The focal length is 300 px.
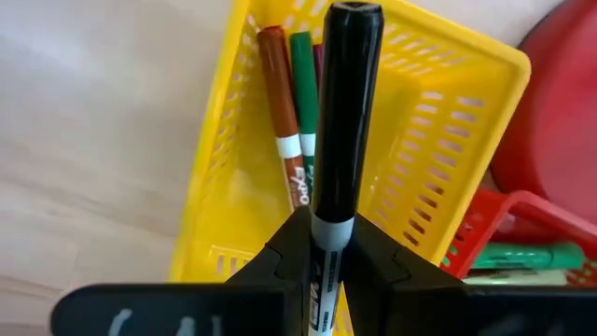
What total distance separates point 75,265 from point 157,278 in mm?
44

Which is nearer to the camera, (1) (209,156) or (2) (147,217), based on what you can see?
(1) (209,156)

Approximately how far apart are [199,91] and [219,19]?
3.6 centimetres

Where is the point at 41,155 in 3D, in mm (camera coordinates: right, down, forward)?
(-129, -7, 149)

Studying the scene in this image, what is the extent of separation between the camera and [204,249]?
167 mm

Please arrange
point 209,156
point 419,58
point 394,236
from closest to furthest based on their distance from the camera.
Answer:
point 209,156 → point 419,58 → point 394,236

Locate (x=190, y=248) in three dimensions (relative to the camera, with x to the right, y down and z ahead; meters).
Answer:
(-0.043, 0.031, 0.119)

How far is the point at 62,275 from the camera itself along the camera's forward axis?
17.0 cm

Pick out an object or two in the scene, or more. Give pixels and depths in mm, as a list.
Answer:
- black marker [344, 112]: 61 mm

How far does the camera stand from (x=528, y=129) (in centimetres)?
16.4

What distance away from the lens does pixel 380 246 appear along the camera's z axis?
7.4 centimetres

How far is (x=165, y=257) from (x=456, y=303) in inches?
6.85

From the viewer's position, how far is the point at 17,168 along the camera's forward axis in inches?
5.87

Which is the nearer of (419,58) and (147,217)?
(419,58)

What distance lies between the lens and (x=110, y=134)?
152 millimetres

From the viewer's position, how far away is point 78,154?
0.498 feet

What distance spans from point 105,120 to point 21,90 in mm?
37

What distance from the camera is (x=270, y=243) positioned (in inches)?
2.97
